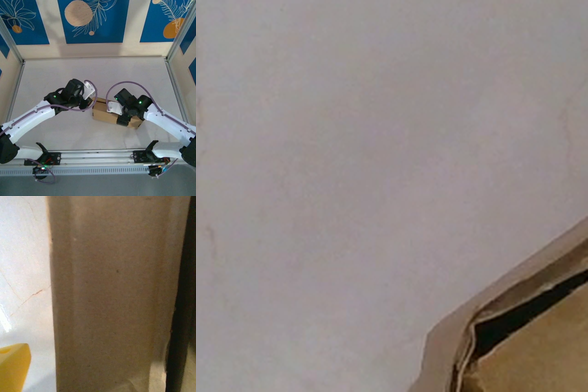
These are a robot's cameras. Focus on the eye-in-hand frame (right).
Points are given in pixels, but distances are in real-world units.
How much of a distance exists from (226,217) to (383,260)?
0.233ft

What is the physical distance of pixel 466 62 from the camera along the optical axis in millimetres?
337

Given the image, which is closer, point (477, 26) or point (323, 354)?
point (323, 354)

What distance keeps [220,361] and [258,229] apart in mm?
58

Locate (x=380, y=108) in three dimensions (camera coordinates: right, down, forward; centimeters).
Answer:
(-0.5, -3.9, 33.0)

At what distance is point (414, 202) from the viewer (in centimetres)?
31.3

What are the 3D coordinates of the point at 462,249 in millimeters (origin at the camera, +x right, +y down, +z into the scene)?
(30, 23, 305)

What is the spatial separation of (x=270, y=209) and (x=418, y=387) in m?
0.10

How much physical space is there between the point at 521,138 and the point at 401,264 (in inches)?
3.11

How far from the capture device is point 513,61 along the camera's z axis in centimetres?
33.7

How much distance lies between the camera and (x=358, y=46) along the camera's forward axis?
0.34 metres

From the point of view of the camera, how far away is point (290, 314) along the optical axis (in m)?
0.30

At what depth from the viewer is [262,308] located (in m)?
0.30

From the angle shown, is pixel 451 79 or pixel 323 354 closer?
pixel 323 354

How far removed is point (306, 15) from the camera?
0.35 meters

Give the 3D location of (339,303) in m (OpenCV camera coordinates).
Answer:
(-0.021, 0.045, 0.298)

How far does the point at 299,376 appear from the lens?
288 millimetres

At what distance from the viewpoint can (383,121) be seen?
328mm

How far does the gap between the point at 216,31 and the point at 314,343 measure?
0.512ft

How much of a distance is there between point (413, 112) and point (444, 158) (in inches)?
1.04
